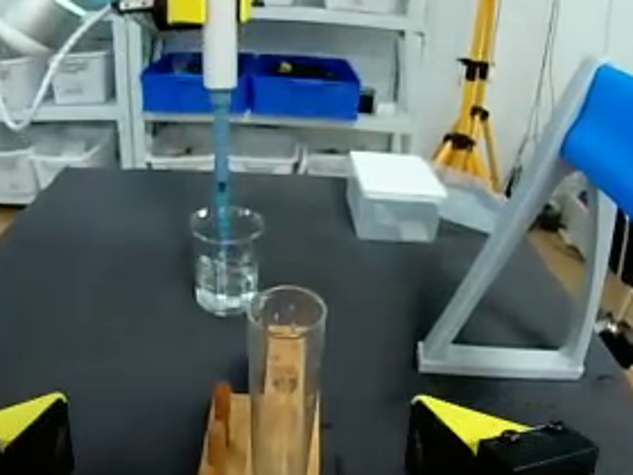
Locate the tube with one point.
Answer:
(283, 387)

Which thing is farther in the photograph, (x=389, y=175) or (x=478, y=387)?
(x=389, y=175)

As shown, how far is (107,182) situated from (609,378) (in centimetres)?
69.0

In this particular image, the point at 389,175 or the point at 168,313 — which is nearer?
the point at 168,313

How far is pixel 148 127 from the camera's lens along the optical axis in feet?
6.186

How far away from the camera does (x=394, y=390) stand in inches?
14.53

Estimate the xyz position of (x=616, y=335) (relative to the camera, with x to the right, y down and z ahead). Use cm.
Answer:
(118.4, 37.4, 157.1)

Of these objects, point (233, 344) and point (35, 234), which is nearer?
point (233, 344)

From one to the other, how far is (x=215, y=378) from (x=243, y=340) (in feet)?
0.170

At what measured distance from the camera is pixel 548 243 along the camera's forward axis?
2302 mm

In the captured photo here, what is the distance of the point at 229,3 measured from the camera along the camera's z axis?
308 mm

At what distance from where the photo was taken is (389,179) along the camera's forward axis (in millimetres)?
573

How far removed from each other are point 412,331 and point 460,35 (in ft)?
7.056

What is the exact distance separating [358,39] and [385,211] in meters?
1.895

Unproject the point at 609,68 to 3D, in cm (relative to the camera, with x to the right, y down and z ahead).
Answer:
(19.1, -10.4, 24.9)

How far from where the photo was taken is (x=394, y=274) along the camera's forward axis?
0.516 meters

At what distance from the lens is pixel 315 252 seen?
542 mm

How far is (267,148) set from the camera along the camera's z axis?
204.2 cm
